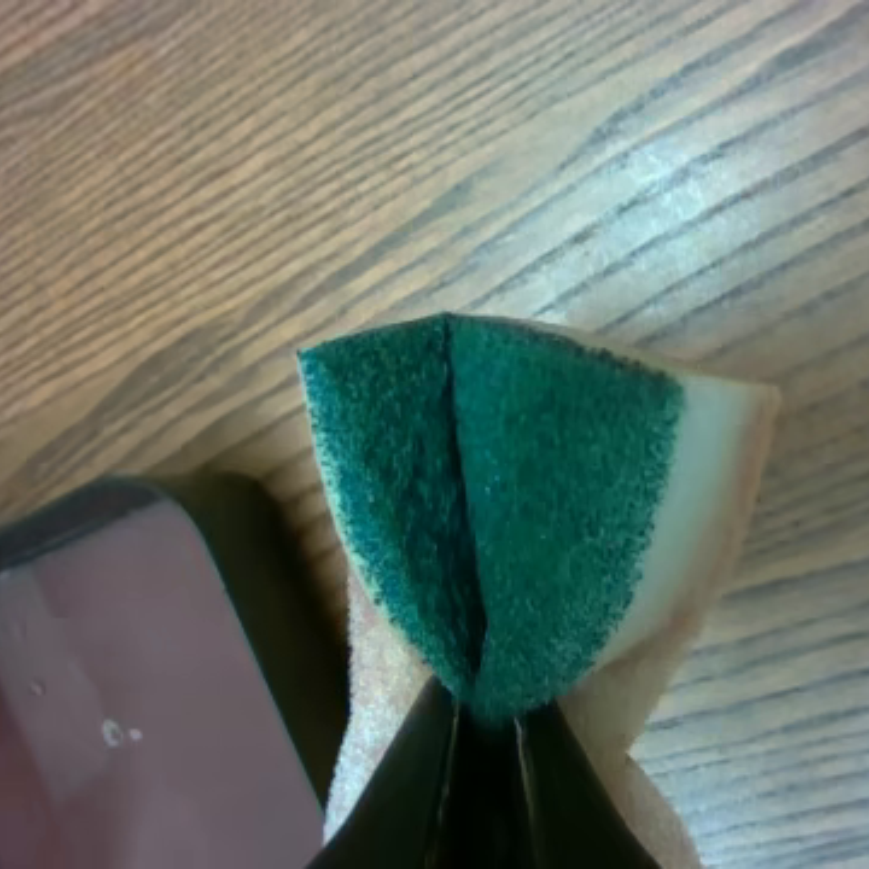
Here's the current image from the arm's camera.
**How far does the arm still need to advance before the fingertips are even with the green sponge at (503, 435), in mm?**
about 6 millimetres

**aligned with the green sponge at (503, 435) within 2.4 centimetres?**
no

